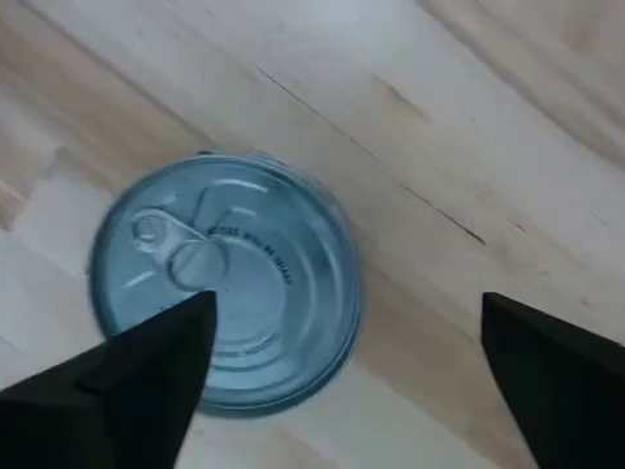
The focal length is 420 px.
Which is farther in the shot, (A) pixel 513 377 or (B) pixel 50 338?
(B) pixel 50 338

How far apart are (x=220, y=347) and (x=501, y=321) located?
8.5cm

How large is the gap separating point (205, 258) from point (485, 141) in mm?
102

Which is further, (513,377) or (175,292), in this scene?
(175,292)

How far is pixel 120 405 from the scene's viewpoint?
63 mm

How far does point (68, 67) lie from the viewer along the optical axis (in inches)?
5.94

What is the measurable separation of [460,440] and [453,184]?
10.6 cm

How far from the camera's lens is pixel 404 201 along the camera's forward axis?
0.501 feet

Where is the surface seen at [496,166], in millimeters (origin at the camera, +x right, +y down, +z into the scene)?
(64, -24, 147)

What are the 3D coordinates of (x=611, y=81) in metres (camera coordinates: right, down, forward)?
(0.097, -0.050, 0.138)

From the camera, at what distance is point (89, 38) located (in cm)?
14.8

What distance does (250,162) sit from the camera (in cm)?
12.3

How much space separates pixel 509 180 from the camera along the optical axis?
0.15m

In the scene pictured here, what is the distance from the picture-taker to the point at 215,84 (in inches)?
5.83

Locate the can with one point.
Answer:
(223,282)

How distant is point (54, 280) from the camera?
17.2 centimetres

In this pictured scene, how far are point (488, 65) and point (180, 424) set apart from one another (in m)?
0.14
